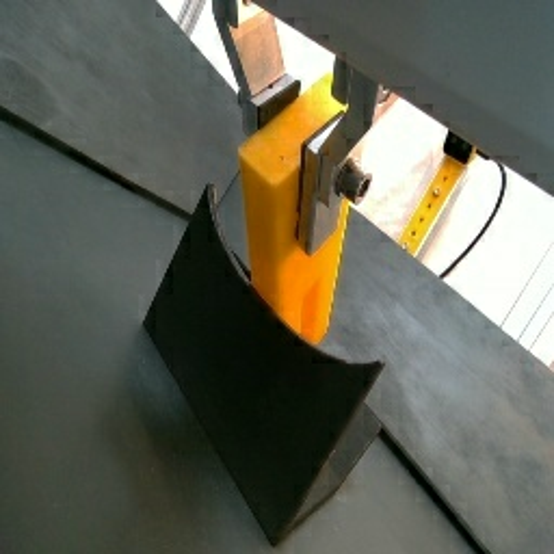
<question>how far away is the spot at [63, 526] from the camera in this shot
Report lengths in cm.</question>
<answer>Approx. 10 cm.</answer>
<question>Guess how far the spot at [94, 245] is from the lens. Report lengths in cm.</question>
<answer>Approx. 23 cm.</answer>
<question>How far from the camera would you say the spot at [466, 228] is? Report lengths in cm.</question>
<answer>Approx. 54 cm.</answer>
